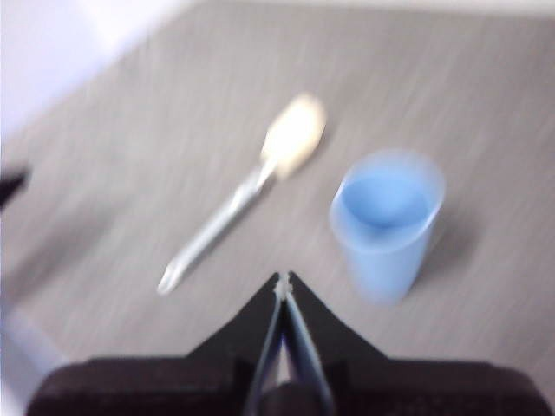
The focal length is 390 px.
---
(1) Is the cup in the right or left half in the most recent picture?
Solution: right
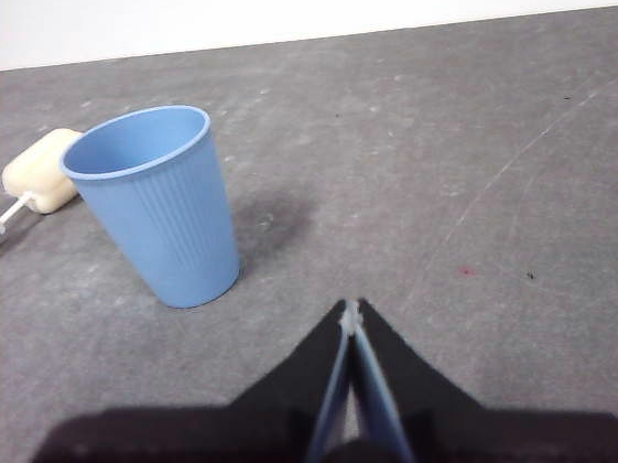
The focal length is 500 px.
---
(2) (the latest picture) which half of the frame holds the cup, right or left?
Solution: left
